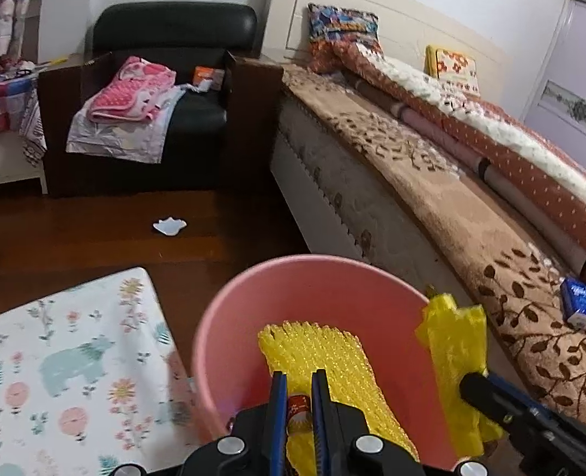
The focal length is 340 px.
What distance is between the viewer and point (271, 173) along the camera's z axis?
1.345m

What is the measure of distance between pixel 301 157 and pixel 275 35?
92.9 cm

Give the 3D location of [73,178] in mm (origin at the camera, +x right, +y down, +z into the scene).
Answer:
(-861, -273, 1117)

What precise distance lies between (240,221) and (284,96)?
500mm

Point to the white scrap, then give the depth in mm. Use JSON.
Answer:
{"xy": [169, 225], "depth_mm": 1127}

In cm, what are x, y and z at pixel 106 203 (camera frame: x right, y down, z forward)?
(-72.3, -16.0, 117.2)

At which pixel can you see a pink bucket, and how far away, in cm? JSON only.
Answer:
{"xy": [244, 309], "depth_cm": 26.7}

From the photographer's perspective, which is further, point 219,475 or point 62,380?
point 62,380

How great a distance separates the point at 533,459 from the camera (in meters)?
0.086

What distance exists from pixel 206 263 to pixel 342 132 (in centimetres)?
56.2

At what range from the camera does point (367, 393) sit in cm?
13.8

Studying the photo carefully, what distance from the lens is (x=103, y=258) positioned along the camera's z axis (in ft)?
3.138

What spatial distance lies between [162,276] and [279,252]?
39.5cm

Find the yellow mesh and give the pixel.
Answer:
(331, 364)

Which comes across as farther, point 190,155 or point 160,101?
point 190,155

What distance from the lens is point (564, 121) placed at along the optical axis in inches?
78.60

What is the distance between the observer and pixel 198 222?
1173mm

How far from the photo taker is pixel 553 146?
1499mm

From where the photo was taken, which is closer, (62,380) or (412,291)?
(62,380)

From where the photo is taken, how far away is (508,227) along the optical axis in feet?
1.694
